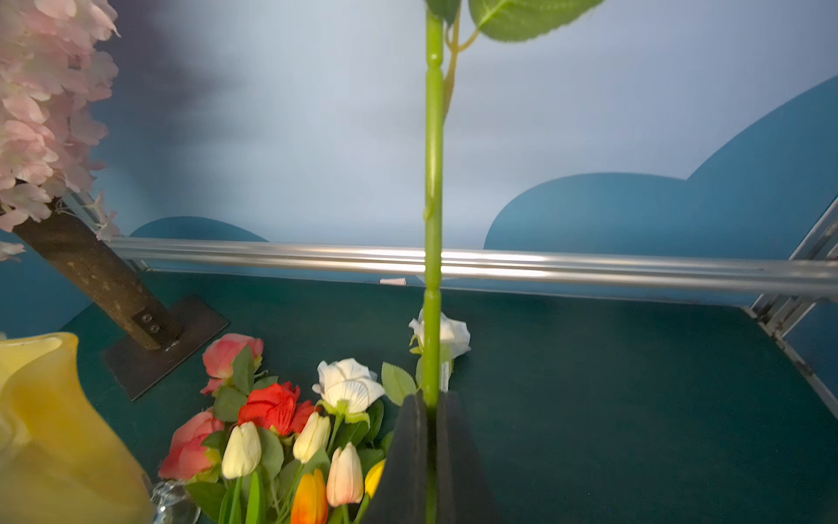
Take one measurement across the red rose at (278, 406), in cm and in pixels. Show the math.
Actual size ≈ 7.3 cm
Endpoints: (247, 399), (309, 414)
Size in the image = √((309 - 247)² + (414 - 399)²) = 64 px
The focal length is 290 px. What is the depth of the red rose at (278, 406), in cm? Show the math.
Distance = focal length · actual size / size in the image = 290 · 7.3 / 64 = 33.1 cm
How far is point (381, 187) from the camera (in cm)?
44.6
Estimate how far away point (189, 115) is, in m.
0.444
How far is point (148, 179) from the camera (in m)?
0.539
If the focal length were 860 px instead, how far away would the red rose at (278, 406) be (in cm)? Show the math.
Distance = focal length · actual size / size in the image = 860 · 7.3 / 64 = 98.1 cm
